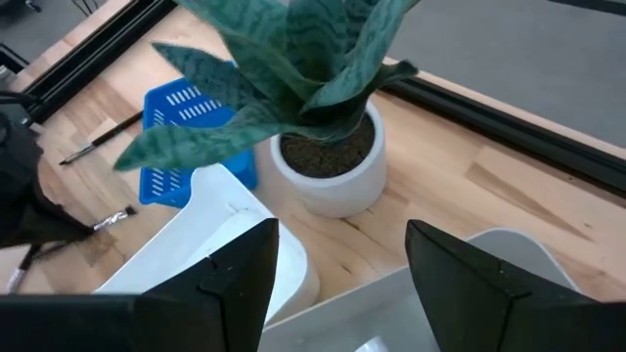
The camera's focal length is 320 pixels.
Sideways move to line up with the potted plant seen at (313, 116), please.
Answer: left: 0.011 metres
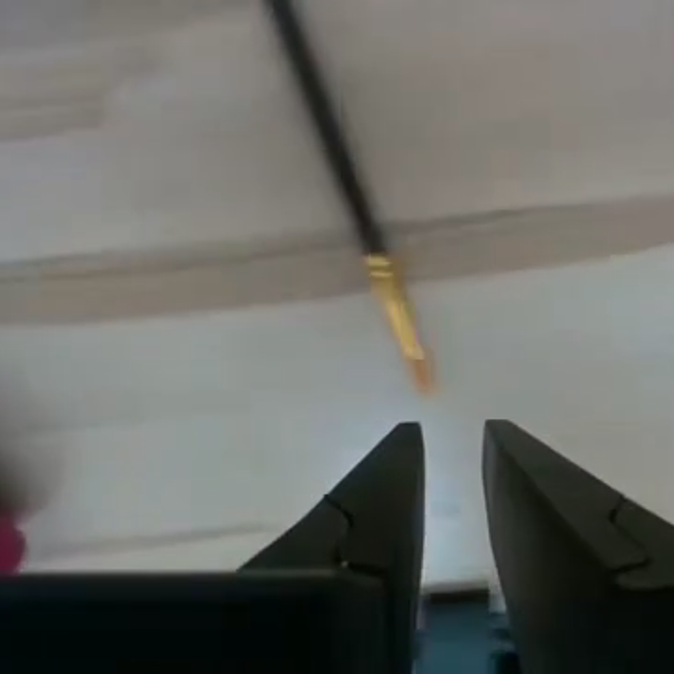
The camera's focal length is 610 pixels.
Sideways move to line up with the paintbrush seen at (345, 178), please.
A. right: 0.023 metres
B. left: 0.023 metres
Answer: B
